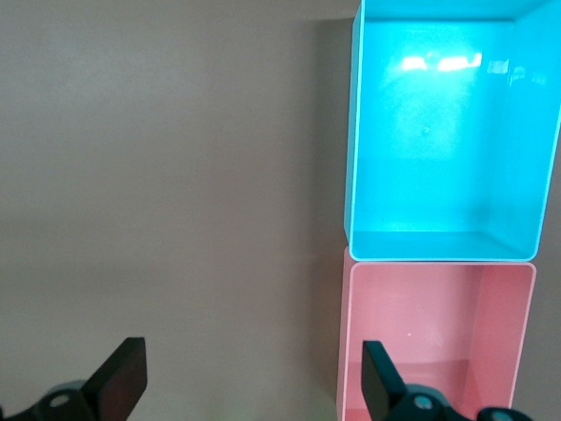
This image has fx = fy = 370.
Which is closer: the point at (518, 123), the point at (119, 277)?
point at (518, 123)
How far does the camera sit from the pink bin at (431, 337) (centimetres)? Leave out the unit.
59.8
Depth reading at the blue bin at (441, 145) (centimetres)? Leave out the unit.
53.0
